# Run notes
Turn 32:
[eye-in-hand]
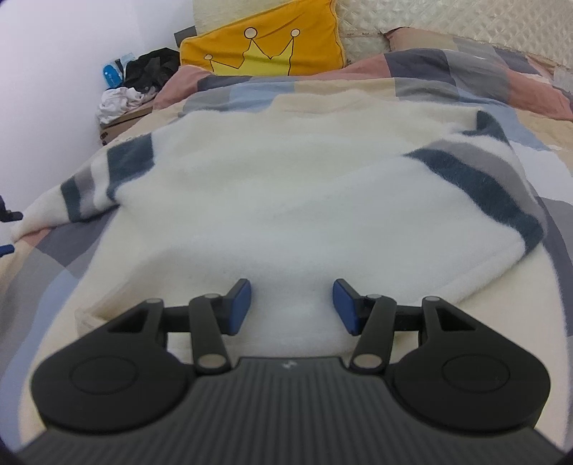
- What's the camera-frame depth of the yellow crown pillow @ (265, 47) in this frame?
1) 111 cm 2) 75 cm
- 2
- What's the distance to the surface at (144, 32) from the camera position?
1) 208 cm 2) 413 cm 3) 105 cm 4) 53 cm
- 3
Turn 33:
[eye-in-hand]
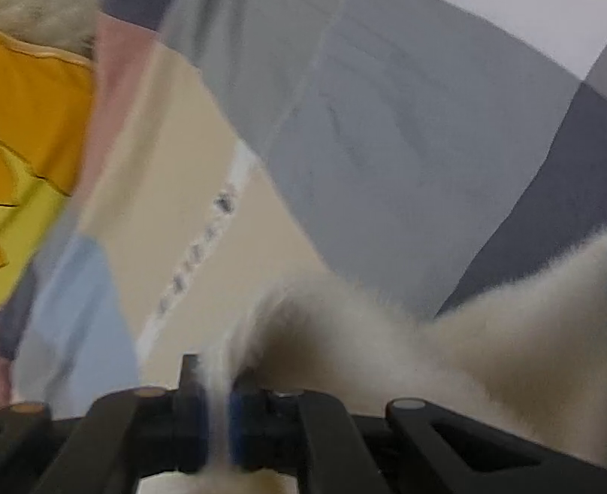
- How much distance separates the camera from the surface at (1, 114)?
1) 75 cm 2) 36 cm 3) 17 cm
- 1
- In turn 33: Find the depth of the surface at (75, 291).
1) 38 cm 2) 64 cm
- 2
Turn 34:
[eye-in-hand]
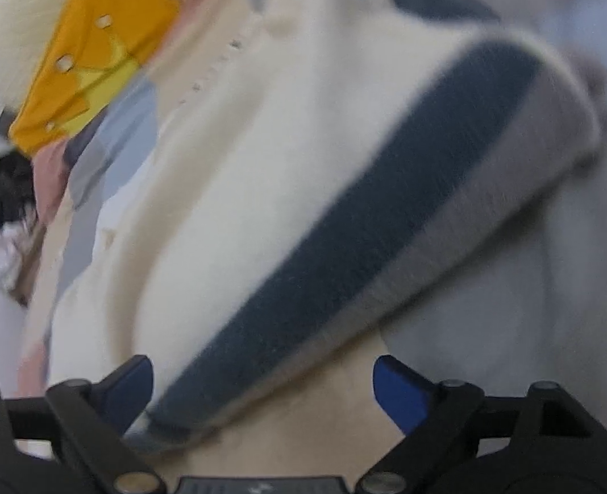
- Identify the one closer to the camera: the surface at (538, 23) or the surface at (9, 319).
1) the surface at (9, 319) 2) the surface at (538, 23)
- 2
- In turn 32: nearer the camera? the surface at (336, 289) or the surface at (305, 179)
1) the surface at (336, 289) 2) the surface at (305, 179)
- 1
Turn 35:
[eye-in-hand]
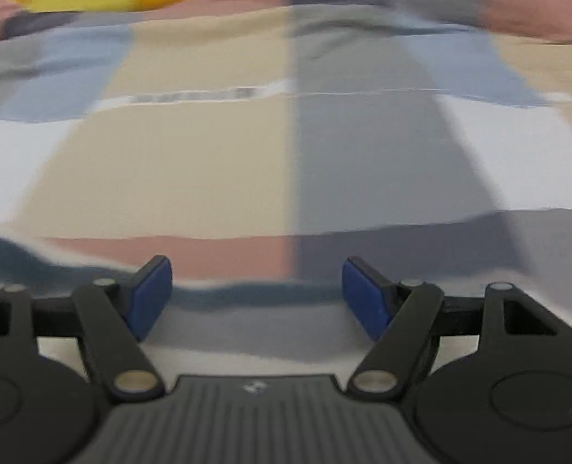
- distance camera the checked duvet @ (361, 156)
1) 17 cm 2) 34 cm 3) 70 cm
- 2
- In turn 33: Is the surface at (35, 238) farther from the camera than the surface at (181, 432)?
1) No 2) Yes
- 2
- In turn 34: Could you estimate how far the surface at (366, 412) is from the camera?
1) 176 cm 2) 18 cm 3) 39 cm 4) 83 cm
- 2
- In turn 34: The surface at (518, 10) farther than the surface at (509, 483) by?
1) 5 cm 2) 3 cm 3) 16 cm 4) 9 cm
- 3
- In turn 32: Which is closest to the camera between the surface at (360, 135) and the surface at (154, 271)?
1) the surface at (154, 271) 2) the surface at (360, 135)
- 1
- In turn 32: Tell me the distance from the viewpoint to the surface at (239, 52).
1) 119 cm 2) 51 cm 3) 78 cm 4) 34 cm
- 3
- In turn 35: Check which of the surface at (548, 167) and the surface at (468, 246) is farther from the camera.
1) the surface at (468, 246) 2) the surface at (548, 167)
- 2
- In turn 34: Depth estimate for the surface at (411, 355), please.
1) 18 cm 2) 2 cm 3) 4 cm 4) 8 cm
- 1
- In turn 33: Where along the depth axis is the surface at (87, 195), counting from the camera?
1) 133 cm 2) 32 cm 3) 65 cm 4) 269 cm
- 3
